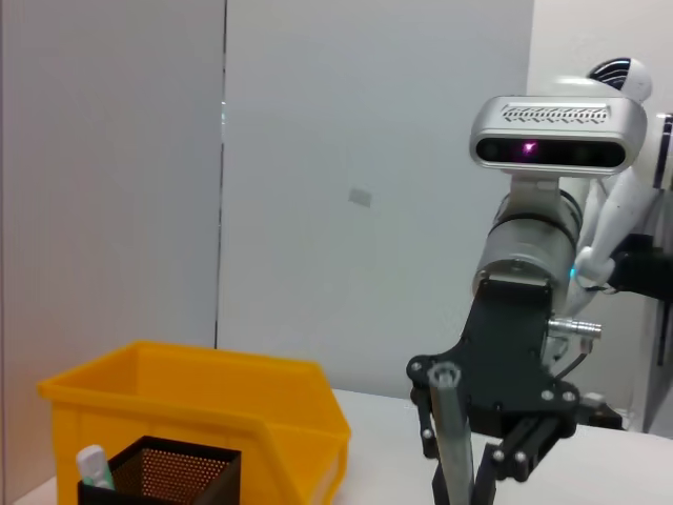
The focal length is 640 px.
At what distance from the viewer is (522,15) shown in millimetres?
809

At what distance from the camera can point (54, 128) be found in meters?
0.567

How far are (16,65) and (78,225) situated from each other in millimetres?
154

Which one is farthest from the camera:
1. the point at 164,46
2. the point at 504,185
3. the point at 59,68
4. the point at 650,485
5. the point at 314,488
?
the point at 504,185

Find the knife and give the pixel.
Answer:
(452, 443)

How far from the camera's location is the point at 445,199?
0.856m

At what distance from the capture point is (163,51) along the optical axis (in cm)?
73.3

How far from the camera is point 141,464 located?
434mm

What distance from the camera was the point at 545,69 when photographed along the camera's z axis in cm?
249.2

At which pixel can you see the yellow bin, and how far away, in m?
(211,411), 0.456 m

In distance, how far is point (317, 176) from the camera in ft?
2.885

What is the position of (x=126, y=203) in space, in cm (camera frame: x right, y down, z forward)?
(-21.5, -5.5, 68.2)

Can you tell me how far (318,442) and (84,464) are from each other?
0.249 meters

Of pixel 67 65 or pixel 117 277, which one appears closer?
pixel 67 65

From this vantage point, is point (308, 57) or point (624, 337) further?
point (624, 337)

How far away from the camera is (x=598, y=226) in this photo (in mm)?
1933

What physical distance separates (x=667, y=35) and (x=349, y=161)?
6.830 ft

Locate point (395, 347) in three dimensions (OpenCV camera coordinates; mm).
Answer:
(93, 129, 890)

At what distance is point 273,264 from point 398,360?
0.220m
